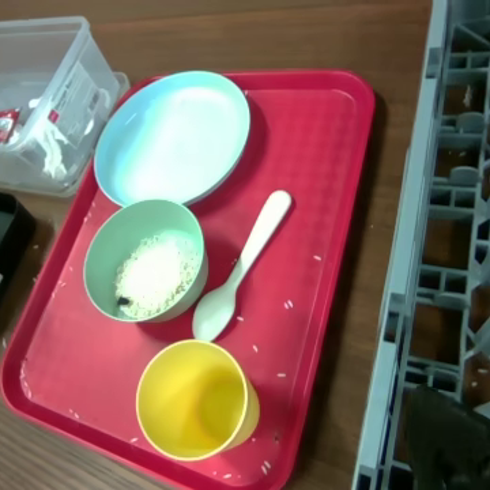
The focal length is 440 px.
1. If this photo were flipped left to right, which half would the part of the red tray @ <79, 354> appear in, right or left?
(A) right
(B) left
A
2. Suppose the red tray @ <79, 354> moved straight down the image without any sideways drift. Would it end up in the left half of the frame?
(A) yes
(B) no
A
